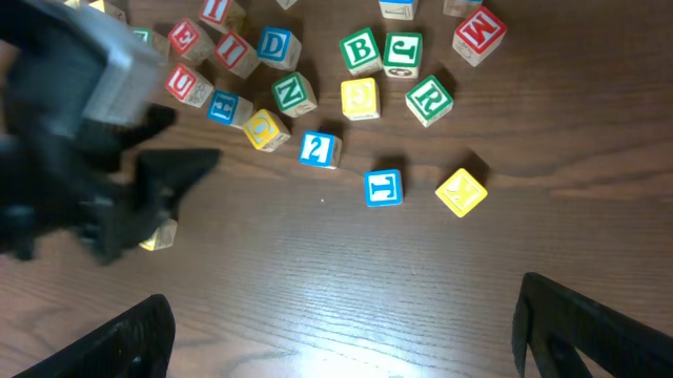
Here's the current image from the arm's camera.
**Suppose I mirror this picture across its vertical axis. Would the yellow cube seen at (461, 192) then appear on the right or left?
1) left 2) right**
1)

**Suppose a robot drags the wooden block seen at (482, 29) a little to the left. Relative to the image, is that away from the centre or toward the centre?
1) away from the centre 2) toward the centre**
2)

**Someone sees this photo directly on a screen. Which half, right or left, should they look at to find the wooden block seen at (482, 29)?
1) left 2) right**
2)

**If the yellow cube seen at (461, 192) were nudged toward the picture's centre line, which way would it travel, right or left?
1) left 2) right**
1)

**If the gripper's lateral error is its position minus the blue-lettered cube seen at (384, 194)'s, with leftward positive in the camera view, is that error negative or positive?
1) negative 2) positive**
2)

